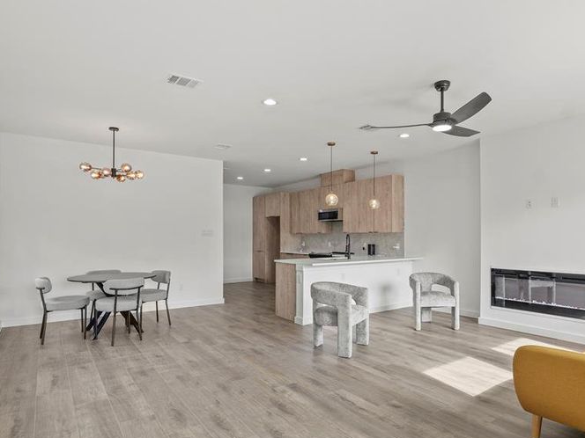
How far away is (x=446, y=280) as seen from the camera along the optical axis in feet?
18.3

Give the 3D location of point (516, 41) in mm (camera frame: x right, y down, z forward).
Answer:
(1790, -1412, 2891)

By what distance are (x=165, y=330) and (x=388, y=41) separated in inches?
189

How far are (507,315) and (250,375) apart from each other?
12.8ft

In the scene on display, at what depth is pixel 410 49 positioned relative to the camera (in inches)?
121

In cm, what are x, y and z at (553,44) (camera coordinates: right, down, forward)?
(212, -141, 291)

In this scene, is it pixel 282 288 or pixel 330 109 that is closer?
pixel 330 109

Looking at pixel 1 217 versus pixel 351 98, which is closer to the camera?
pixel 351 98

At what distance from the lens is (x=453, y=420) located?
2.63 metres

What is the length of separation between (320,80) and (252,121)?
163cm

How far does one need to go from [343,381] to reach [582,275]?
3.45 meters

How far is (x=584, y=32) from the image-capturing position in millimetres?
2728

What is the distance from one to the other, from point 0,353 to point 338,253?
590 cm

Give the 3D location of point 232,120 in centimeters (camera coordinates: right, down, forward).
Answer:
(-78, -131, 516)

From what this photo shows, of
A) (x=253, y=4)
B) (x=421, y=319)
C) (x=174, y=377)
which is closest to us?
(x=253, y=4)

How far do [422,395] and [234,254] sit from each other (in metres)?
8.76

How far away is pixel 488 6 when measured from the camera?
2.47 metres

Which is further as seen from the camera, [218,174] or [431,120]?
[218,174]

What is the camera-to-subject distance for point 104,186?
6777 millimetres

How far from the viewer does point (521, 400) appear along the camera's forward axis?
227 centimetres

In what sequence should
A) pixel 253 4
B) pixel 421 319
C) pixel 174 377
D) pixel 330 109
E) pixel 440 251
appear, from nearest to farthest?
pixel 253 4 < pixel 174 377 < pixel 330 109 < pixel 421 319 < pixel 440 251

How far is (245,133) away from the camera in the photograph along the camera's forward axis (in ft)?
18.9

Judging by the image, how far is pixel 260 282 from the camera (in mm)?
11098
